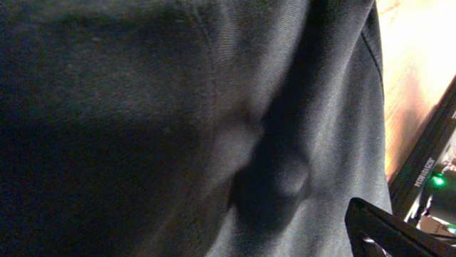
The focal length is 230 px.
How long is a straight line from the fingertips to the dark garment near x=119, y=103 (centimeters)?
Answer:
5.9 cm
